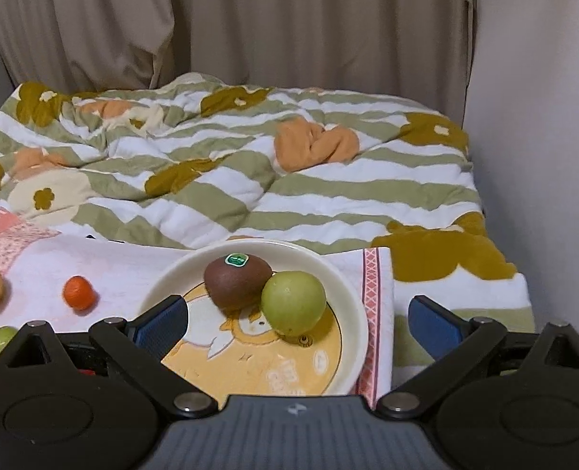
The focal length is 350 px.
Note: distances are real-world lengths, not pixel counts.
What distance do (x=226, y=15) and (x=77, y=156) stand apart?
768 millimetres

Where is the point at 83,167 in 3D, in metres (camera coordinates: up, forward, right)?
(0.179, 0.857, -0.574)

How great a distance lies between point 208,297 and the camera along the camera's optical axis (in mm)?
336

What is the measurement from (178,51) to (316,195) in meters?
0.960

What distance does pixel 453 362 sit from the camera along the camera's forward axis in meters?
0.070

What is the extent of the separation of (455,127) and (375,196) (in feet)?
1.559

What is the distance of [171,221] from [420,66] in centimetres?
111.0

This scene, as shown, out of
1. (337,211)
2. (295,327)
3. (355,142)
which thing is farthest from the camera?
(355,142)

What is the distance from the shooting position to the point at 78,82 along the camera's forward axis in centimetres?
127.9

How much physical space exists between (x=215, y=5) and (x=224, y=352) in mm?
1286

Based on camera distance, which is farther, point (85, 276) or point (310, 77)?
point (310, 77)

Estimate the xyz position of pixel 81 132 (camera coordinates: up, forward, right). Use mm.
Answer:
(317, 960, -666)

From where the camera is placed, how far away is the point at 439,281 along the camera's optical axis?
17.78 inches

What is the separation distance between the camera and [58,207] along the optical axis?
2.466 feet

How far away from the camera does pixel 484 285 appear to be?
431 mm

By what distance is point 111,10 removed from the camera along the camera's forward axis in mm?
1078

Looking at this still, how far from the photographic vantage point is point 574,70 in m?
0.478

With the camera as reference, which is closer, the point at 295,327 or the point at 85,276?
the point at 295,327

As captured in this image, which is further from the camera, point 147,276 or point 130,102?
point 130,102

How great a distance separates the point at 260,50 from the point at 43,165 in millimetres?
910

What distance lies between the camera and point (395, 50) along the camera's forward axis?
3.918 ft

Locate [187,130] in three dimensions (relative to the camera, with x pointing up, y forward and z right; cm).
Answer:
(30.9, 99.7, -30.6)

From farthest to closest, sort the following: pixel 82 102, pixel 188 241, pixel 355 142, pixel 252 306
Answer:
pixel 82 102 → pixel 355 142 → pixel 188 241 → pixel 252 306
